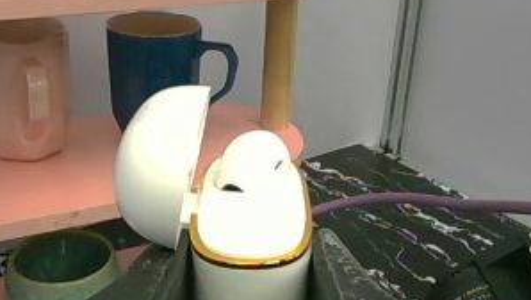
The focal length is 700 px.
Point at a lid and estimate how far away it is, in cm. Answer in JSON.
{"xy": [161, 141], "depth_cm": 12.3}
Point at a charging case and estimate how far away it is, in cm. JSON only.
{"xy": [248, 222], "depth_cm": 12.2}
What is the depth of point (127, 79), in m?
0.596
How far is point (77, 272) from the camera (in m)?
0.641
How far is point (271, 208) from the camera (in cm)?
12.4
